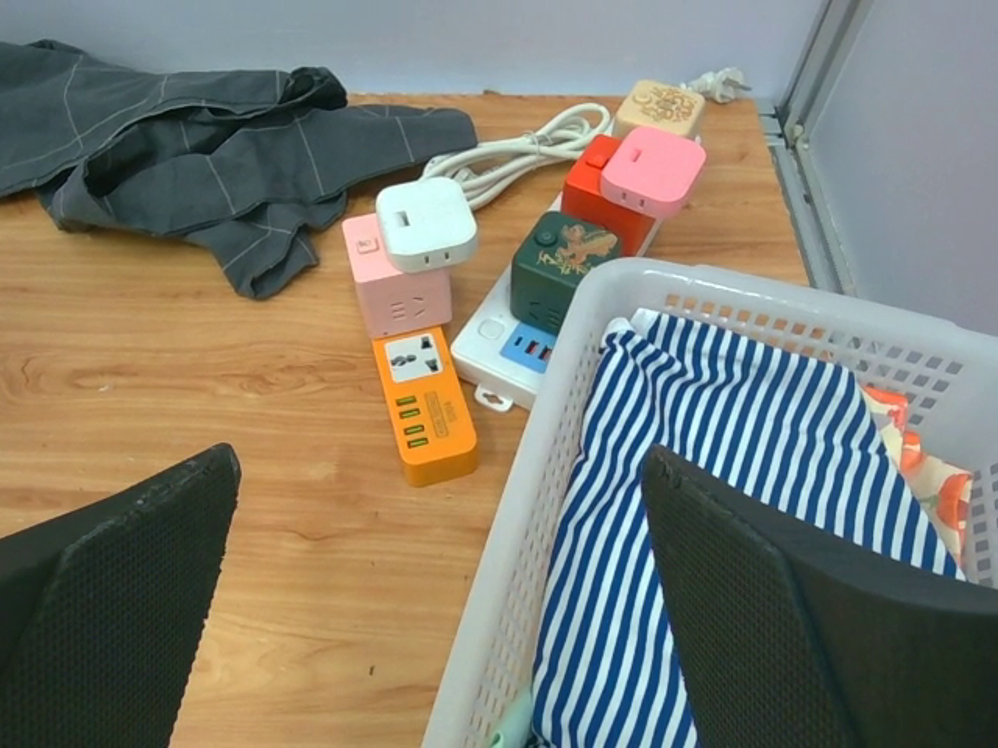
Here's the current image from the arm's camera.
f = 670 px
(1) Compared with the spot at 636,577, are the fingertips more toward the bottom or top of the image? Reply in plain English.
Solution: The fingertips are closer to the top edge than the spot at 636,577.
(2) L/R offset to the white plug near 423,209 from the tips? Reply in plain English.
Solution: 21 millimeters left, more or less.
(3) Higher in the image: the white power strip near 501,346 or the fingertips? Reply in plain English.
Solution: The white power strip near 501,346 is higher in the image.
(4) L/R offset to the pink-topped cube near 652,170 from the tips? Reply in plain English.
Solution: 128 millimeters right, more or less.
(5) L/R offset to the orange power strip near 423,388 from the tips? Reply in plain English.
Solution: 22 millimeters left, more or less.
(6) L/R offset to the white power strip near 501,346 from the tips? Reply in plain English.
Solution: 30 millimeters right, more or less.
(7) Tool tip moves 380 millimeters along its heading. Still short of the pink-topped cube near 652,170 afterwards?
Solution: Nope
